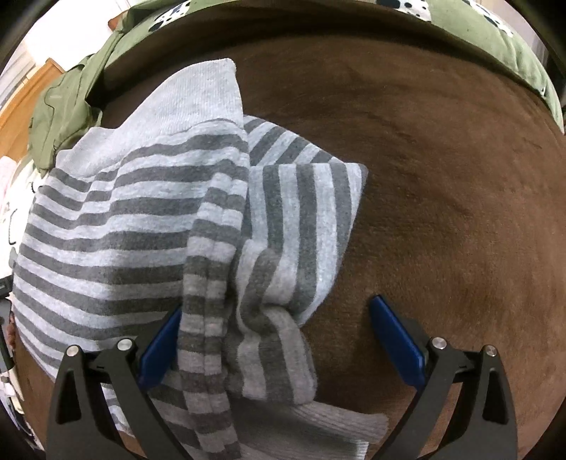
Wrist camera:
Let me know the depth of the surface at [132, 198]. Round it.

I'd estimate 9 cm.

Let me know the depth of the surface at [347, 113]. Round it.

I'd estimate 15 cm.

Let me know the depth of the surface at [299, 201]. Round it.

I'd estimate 11 cm.

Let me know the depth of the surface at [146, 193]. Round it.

I'd estimate 9 cm.

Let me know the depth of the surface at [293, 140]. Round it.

I'd estimate 13 cm.

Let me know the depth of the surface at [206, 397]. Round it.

I'd estimate 8 cm.

